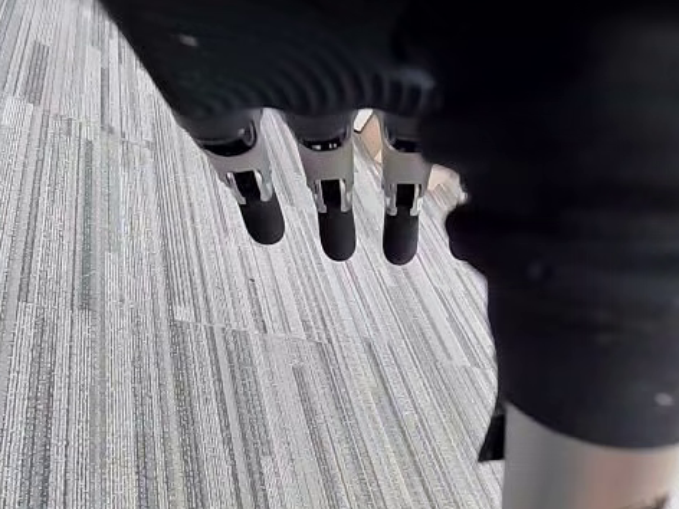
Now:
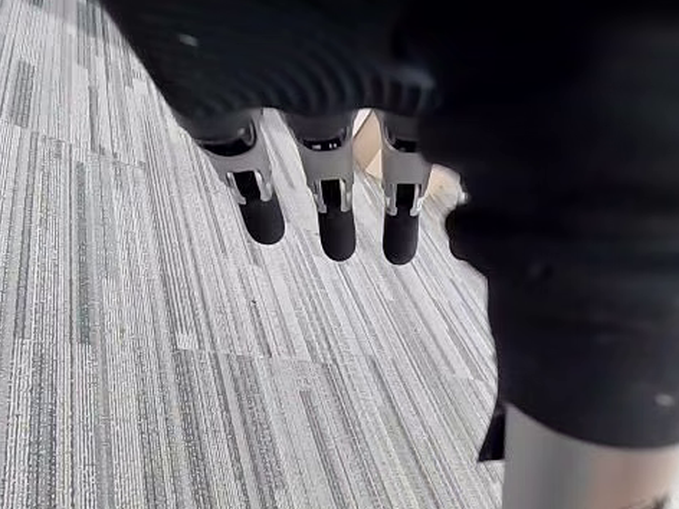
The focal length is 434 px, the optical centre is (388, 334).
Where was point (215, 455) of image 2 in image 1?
[205, 420]
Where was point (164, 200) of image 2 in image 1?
[169, 179]
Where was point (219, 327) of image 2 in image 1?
[216, 302]
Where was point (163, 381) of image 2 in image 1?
[158, 349]
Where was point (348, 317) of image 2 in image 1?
[346, 299]
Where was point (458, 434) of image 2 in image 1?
[450, 418]
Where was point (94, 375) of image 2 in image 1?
[92, 340]
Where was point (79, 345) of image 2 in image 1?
[80, 311]
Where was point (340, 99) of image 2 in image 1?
on the gripper
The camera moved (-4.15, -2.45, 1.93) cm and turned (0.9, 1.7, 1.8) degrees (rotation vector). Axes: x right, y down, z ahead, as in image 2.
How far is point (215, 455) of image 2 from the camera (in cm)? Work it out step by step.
Match in image 1: (205, 420)
Lens distortion: small
Corrected for the turn = (205, 420) rotated by (-0.9, -1.7, -1.8) degrees = (192, 434)
Disparity in x = 192 − 215 = -23 px
Pixels from centre = 192 − 388 = -196 px
Depth = (focal length × move right − pixels from centre × move ahead) / disparity = (434 × (-4.15) − (-196) × 1.93) / (-23) = (-1801.1 − (-378.28)) / (-23) = -1422.82 / (-23) = 61.9 cm
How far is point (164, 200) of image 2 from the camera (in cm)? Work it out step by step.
Match in image 1: (169, 179)
Lens distortion: small
Corrected for the turn = (169, 179) rotated by (-0.9, -1.7, -1.8) degrees = (149, 191)
Disparity in x = 149 − 164 = -15 px
Pixels from centre = 149 − 388 = -239 px
Depth = (focal length × move right − pixels from centre × move ahead) / disparity = (434 × (-4.15) − (-239) × 1.93) / (-15) = (-1801.1 − (-461.27)) / (-15) = -1339.83 / (-15) = 89.3 cm
